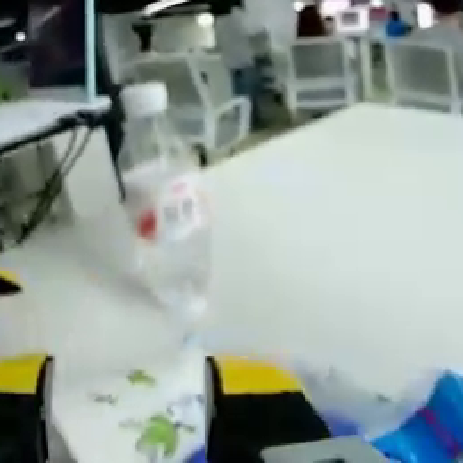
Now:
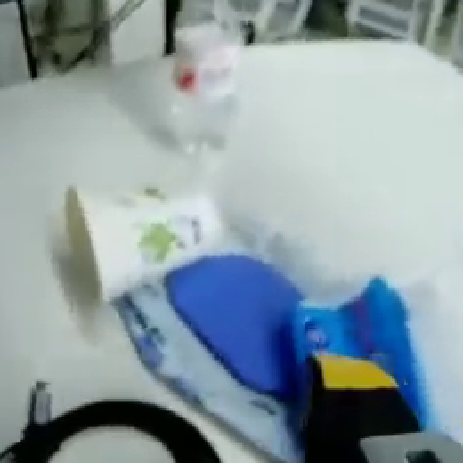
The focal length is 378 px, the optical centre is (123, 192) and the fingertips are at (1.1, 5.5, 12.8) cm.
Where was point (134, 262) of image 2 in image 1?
out of view
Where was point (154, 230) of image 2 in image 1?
[151, 425]
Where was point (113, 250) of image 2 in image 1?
[105, 462]
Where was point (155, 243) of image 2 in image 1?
[157, 438]
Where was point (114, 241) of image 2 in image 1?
[105, 451]
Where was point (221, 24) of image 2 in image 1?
[169, 152]
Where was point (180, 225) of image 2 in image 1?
[183, 407]
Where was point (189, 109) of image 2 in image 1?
[158, 256]
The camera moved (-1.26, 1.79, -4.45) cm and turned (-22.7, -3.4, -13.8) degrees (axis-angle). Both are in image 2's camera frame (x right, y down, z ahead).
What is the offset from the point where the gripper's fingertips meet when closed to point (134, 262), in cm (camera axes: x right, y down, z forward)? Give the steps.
Same point in image 1: out of view, so can't triangulate
Depth by eye ≈ 20.7 cm
Right of the camera = (x − centre x) × depth ÷ focal length = (134 − 123) × 20.7 ÷ 378 = 0.6 cm
Down from the camera = (y − centre y) × depth ÷ focal length = (262 − 192) × 20.7 ÷ 378 = 3.8 cm
From the fingertips = (right, down, depth) − fingertips = (0.6, 3.8, 20.7) − (1.1, 5.5, 12.8) = (-0.5, -1.7, 7.9) cm
Would closing now pinch that exact spot? no
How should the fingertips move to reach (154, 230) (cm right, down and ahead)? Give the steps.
Same point in image 1: (151, 425)
Lens distortion: too large to triangulate
Depth by eye ≈ 21.2 cm
Right of the camera = (x − centre x) × depth ÷ focal length = (154 − 123) × 21.2 ÷ 378 = 1.7 cm
Down from the camera = (y − centre y) × depth ÷ focal length = (230 − 192) × 21.2 ÷ 378 = 2.1 cm
From the fingertips = (right, down, depth) − fingertips = (1.7, 2.1, 21.2) − (1.1, 5.5, 12.8) = (0.6, -3.4, 8.4) cm
Would closing now pinch that exact spot? no
